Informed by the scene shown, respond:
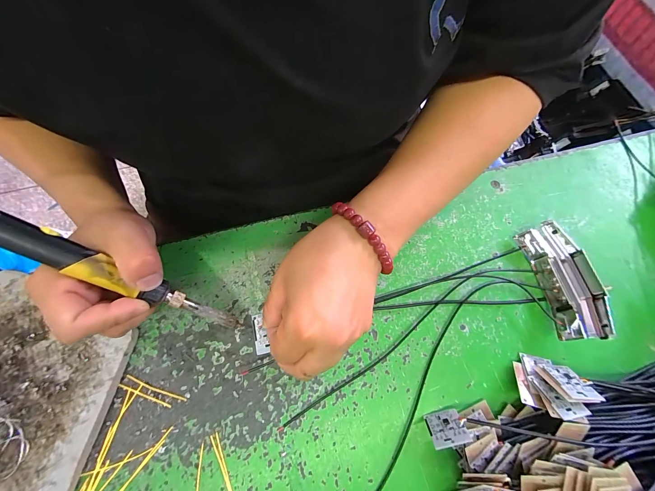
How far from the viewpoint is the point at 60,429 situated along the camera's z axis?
0.665 feet

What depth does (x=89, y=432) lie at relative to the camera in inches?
8.00

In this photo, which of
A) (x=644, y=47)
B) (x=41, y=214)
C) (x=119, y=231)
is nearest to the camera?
(x=119, y=231)

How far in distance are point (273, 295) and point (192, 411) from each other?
4.35 inches

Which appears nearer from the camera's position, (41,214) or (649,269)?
(649,269)

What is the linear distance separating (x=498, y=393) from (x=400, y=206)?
6.66 inches

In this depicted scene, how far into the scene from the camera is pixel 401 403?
0.221 meters

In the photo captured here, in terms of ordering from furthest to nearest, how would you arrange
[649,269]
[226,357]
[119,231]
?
1. [649,269]
2. [226,357]
3. [119,231]

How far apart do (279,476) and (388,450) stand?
82 millimetres

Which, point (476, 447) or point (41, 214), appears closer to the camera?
point (476, 447)

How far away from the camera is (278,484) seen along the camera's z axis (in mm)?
202

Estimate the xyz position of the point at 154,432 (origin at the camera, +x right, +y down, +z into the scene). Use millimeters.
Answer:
(-130, 141, 212)

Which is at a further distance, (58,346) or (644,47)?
(644,47)

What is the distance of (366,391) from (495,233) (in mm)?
190

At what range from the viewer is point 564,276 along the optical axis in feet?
0.795

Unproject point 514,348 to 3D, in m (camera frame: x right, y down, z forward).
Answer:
(0.156, 0.086, 0.236)

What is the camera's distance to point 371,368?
0.751ft

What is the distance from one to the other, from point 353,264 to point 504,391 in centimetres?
16.5

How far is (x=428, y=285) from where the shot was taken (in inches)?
10.00

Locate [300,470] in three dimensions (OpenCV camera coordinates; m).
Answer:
(-0.020, 0.164, 0.205)

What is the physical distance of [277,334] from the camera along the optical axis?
0.610 feet

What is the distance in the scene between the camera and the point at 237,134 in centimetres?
19.5

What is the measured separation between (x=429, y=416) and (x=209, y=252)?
0.229 m
